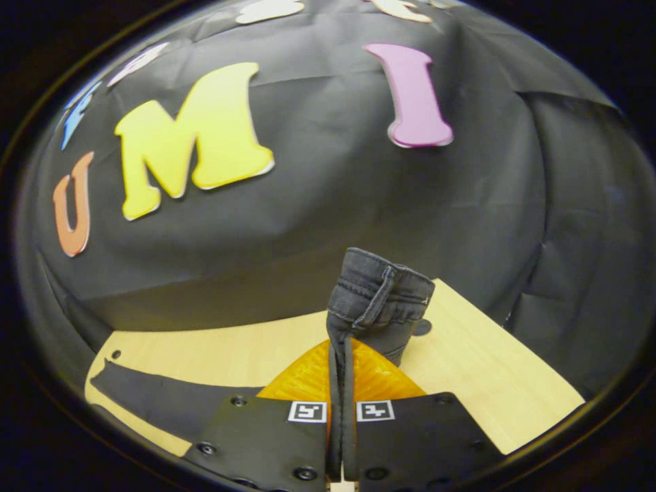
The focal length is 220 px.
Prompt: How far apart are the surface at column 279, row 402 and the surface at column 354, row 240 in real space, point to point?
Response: I'd say 42.5 cm.

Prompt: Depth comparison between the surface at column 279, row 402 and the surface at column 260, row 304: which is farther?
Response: The surface at column 260, row 304, by depth.

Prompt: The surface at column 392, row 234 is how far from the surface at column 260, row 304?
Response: The distance is about 35.9 cm.

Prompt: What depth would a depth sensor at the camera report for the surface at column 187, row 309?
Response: 46.0 cm, roughly.

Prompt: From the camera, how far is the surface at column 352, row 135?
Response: I'd estimate 38.6 cm.

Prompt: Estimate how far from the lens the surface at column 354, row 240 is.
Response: Approximately 47.2 cm.

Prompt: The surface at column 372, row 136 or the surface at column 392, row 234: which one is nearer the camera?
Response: The surface at column 372, row 136.

